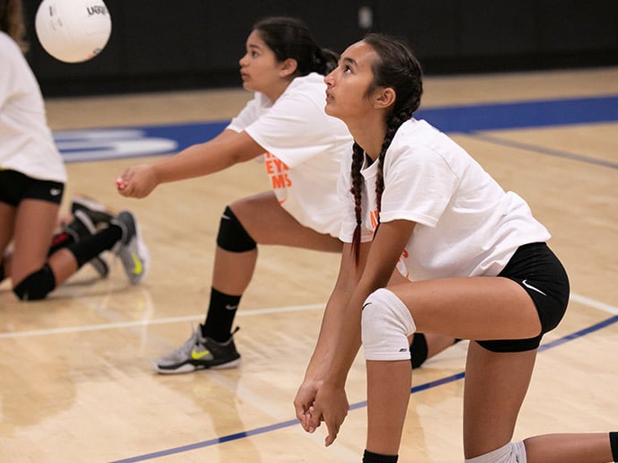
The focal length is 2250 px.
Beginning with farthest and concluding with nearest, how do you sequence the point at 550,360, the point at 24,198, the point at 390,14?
the point at 390,14
the point at 24,198
the point at 550,360

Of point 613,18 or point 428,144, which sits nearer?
point 428,144

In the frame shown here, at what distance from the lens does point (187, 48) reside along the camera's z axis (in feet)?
75.6

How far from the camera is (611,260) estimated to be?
10294 mm

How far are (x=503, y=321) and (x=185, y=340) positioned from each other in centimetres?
356

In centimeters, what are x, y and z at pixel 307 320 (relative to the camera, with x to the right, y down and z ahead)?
(-1, 35, 891)

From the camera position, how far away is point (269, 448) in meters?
6.36

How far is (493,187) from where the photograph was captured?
214 inches

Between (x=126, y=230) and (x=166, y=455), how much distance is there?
3.97 meters

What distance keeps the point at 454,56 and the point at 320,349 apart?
19.9 metres

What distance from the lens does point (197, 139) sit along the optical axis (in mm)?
17618

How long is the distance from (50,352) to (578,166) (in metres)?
7.29

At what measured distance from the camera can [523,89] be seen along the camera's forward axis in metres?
23.1

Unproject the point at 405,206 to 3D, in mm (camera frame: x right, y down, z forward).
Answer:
(216, -55, 5022)

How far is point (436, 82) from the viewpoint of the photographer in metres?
24.6

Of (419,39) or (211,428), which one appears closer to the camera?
(211,428)

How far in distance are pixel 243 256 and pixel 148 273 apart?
263 cm

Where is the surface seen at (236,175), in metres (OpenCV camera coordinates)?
(-0.48, -0.37, 14.79)

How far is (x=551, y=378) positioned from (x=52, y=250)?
11.5 feet

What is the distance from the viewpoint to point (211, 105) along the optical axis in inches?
846

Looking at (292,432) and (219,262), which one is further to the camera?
(219,262)

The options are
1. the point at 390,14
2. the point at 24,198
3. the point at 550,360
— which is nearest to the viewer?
the point at 550,360

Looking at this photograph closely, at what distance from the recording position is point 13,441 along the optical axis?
21.4ft
